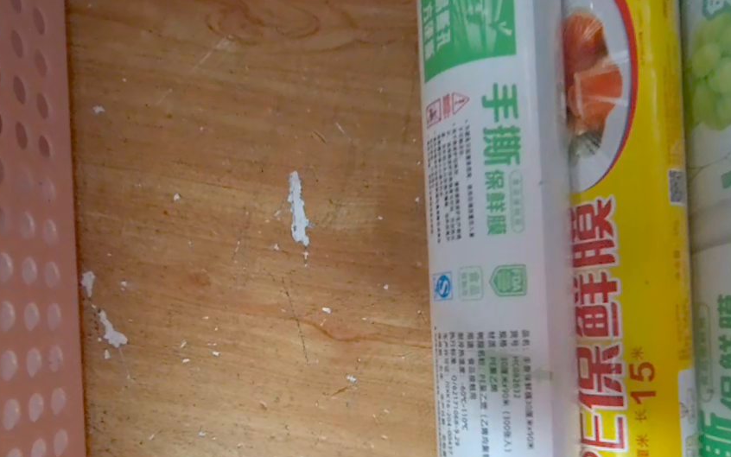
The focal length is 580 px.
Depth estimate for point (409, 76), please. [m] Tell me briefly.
The camera sees point (409, 76) at a depth of 0.245 meters.

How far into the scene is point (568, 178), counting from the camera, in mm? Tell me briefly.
Point (568, 178) has a depth from the camera of 201 millimeters.

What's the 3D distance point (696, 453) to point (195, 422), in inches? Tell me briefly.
The segment joining point (696, 453) and point (195, 422) has a length of 7.2 inches.

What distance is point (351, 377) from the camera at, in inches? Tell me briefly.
Relative to the camera, point (351, 377) sits at a depth of 8.9 inches.

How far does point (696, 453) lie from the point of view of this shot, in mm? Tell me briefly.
The distance between the lens and point (696, 453) is 188 millimeters.

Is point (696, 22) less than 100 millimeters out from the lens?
Nope.

